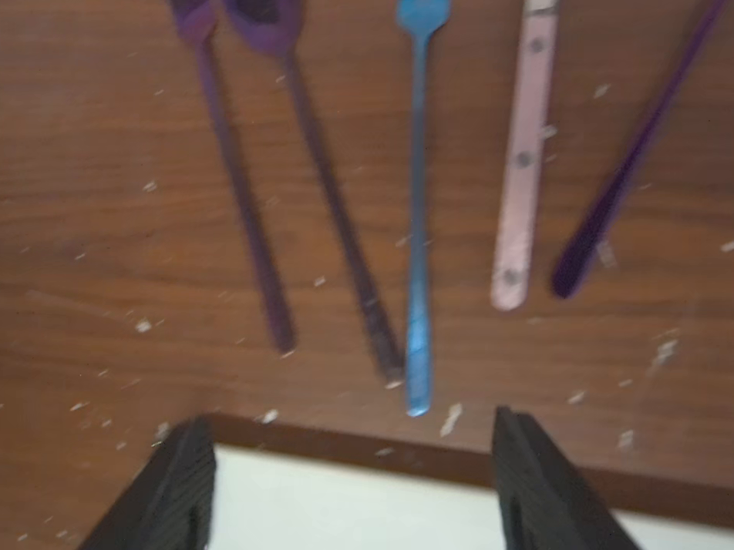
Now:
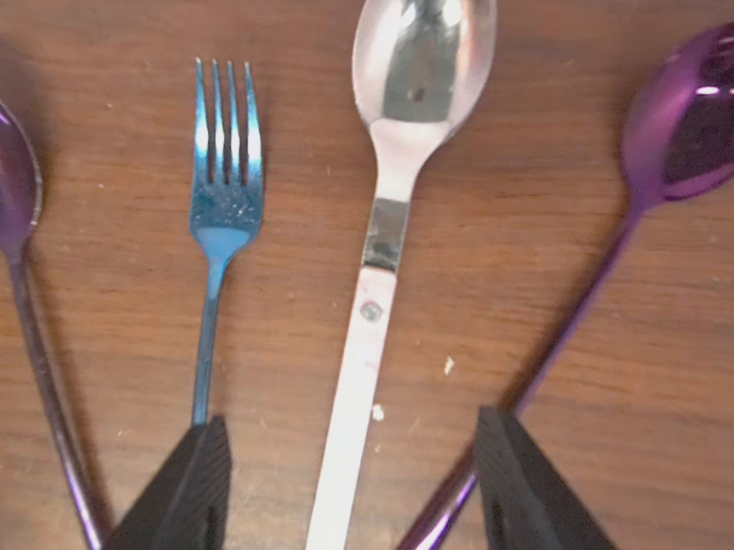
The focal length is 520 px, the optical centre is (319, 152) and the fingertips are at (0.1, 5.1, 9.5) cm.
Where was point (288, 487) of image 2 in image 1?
[484, 195]
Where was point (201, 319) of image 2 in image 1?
[410, 80]
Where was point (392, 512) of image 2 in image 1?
[567, 203]
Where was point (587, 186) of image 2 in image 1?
out of view
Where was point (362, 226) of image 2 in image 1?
[523, 0]
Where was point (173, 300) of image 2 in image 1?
[390, 74]
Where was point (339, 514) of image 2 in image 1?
[526, 199]
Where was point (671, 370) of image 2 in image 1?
out of view
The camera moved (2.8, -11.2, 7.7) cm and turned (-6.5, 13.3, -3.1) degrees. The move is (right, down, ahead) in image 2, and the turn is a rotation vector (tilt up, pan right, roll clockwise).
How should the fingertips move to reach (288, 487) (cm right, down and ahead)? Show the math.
Match in image 1: (484, 195)
Lens distortion: small
Corrected for the turn = (484, 195) rotated by (6.5, -13.3, 3.1) degrees = (357, 140)
Parallax in y = 140 - 487 = -347 px
Pixels from centre = 140 - 152 = -12 px
Depth = (focal length * move down - pixels from centre * move ahead) / parallax = (520 * (-11.2) - (-12) * 7.7) / (-347) = (-5824 - (-92.4)) / (-347) = -5731.6 / (-347) = 16.5 cm
Right of the camera ~ -1.0 cm
Down from the camera ~ 10.0 cm
From the fingertips = (right, down, depth) - fingertips = (-1.0, 10.0, 16.5) - (0.1, 5.1, 9.5) = (-1.1, 4.9, 7.0) cm
Would the fingertips close on that exact spot? no
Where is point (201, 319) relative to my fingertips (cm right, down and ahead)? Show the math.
Match in image 1: (410, 80)
Lens distortion: small
Corrected for the turn = (410, 80) rotated by (6.5, -13.3, 3.1) degrees = (294, 22)
Parallax in y = 22 - 319 = -297 px
Pixels from centre = 22 - 152 = -130 px
Depth = (focal length * move down - pixels from centre * move ahead) / parallax = (520 * (-11.2) - (-130) * 7.7) / (-297) = (-5824 - (-1001)) / (-297) = -4823 / (-297) = 16.2 cm
Right of the camera ~ -3.7 cm
Down from the camera ~ 4.9 cm
From the fingertips = (right, down, depth) - fingertips = (-3.7, 4.9, 16.2) - (0.1, 5.1, 9.5) = (-3.8, -0.2, 6.7) cm
Would the fingertips close on that exact spot? no
